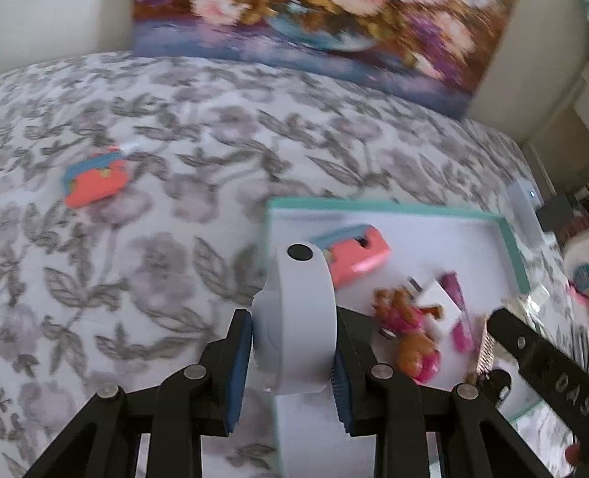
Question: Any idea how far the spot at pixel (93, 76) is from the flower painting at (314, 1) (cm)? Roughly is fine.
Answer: 37

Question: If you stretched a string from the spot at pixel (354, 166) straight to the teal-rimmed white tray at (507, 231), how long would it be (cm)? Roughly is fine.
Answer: 21

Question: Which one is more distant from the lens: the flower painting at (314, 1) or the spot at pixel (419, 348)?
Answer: flower painting at (314, 1)

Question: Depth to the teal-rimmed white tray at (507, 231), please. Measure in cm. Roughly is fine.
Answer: 28

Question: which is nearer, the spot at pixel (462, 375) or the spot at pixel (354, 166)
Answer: spot at pixel (462, 375)

